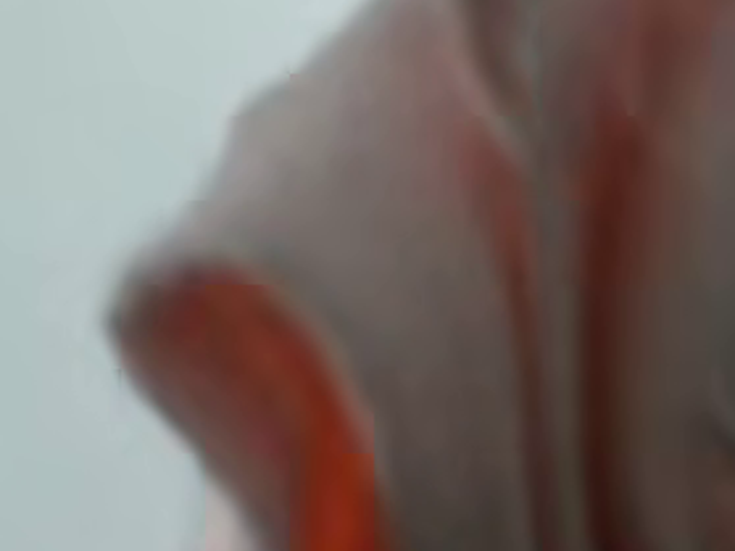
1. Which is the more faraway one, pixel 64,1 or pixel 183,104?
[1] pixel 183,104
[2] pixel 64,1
2
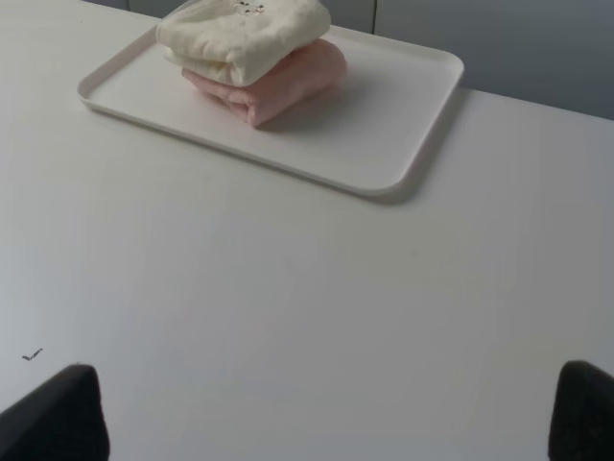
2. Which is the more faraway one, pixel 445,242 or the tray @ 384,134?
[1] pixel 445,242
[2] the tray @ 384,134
2
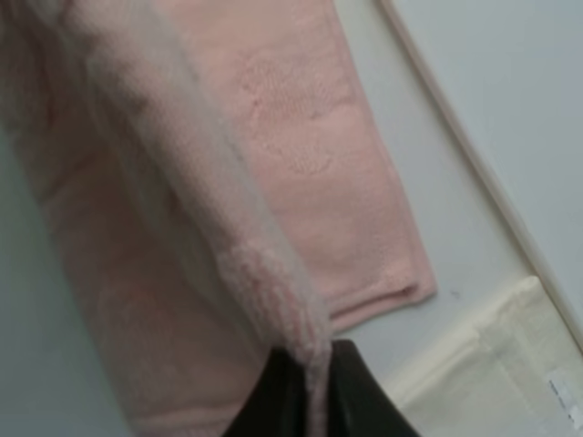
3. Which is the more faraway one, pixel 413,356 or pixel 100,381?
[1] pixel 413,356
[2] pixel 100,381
1
